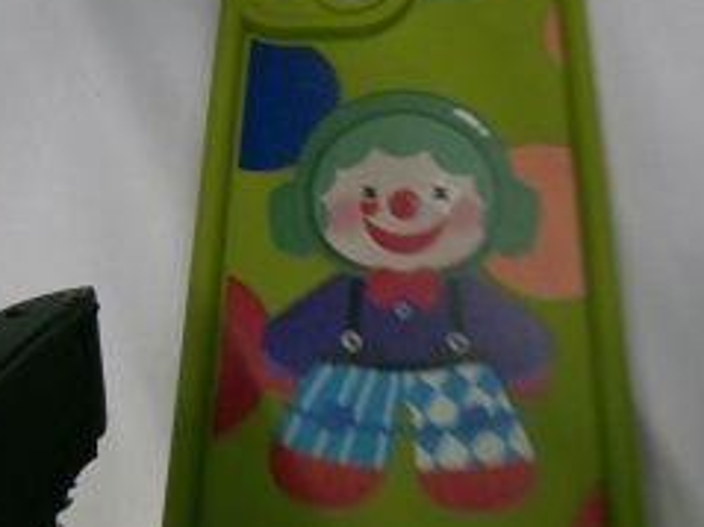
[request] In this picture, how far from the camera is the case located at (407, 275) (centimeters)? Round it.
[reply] That's 11 cm.
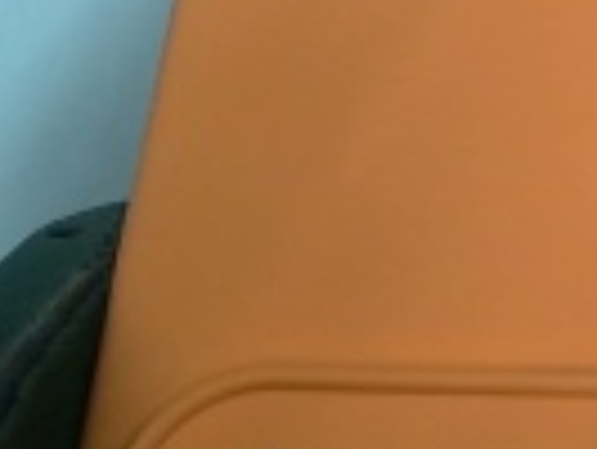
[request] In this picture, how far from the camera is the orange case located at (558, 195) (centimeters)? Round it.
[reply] That's 8 cm.
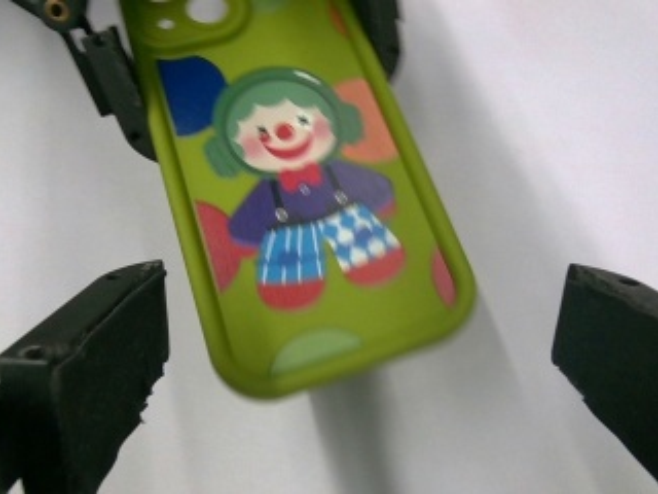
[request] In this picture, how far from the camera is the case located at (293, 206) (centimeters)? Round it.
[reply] That's 13 cm.
